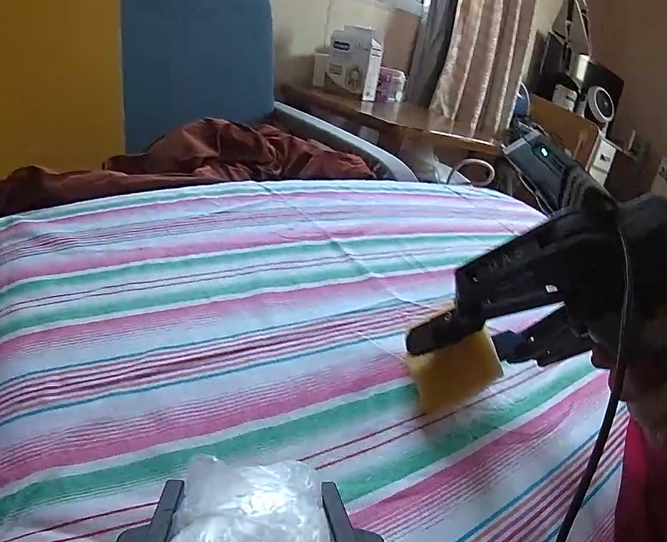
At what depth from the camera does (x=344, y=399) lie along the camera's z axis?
0.251m

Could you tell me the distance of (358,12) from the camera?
1.411 metres

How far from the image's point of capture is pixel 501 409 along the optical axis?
27.8 centimetres

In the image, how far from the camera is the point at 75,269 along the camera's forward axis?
11.86 inches

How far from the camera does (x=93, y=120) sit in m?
0.804

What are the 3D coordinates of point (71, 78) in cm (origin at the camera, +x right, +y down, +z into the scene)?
(-50.7, -44.4, 74.1)

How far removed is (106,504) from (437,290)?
1.078ft

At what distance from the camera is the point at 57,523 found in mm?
135

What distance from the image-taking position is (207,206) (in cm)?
44.3

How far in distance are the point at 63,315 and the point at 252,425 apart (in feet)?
0.502

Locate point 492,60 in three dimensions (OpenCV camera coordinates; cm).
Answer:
(66.5, -87.9, 155.3)

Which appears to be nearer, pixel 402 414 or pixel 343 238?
pixel 402 414

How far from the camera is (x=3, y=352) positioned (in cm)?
21.2

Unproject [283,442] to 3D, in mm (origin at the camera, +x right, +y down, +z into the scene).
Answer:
(-25, 88, 211)

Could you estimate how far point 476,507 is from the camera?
0.661 feet

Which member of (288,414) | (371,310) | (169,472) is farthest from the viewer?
(371,310)

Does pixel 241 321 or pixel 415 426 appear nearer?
pixel 415 426

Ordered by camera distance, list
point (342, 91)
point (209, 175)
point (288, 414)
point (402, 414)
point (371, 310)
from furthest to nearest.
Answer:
point (342, 91) > point (209, 175) > point (371, 310) > point (402, 414) > point (288, 414)

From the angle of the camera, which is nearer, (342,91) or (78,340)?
(78,340)

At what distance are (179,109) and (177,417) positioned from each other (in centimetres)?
87.8

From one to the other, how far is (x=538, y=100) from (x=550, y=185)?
7.451 ft

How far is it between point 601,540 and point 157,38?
3.531 ft

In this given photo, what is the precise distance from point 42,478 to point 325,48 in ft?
5.085
